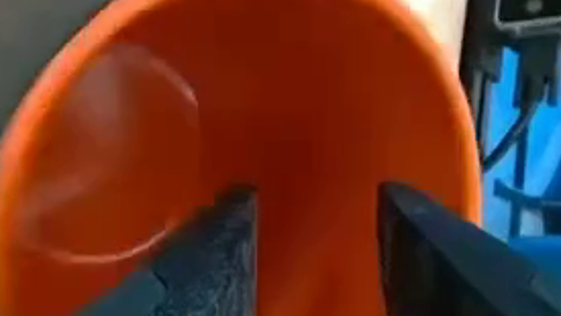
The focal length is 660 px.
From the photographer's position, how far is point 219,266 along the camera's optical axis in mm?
76

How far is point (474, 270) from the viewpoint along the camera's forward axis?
7.6cm

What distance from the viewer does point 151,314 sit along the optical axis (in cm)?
6.4

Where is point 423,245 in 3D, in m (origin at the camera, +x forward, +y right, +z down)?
(0.085, 0.018, 0.011)

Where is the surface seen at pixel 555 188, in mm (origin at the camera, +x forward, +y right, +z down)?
(2322, 943, 100)

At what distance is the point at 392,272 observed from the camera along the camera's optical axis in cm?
9.7

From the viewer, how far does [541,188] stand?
7.679ft

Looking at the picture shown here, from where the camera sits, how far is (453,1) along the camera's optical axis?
0.370m

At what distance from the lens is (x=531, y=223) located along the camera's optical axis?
2270 mm

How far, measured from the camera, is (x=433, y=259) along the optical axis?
82 mm

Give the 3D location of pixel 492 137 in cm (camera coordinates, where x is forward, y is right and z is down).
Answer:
(37.5, 11.8, -1.2)

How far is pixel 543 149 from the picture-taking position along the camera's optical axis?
2373 millimetres
